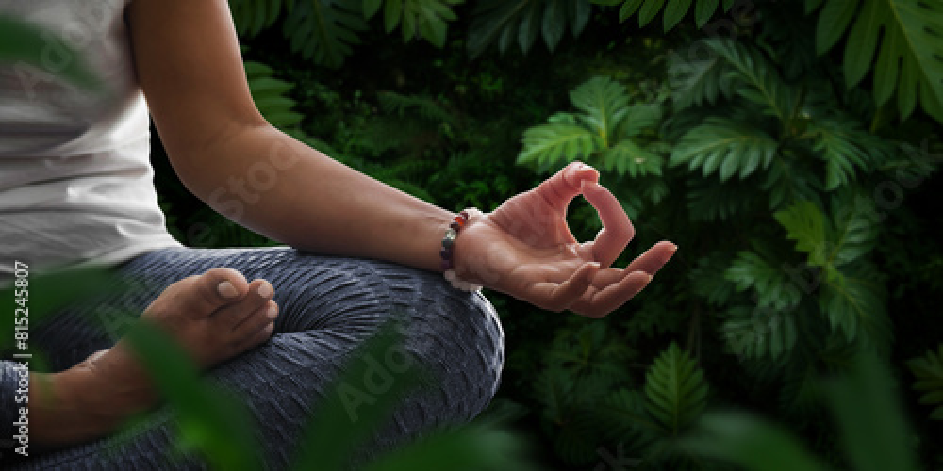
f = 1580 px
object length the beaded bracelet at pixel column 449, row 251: 0.060 m
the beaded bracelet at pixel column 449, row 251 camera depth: 1.288 m
